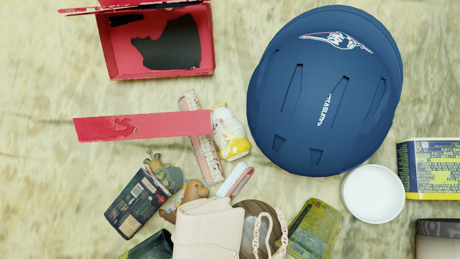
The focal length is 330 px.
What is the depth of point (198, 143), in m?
0.60
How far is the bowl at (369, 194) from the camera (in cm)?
59.9
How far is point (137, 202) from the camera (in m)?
0.61
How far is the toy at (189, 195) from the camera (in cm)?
63.3
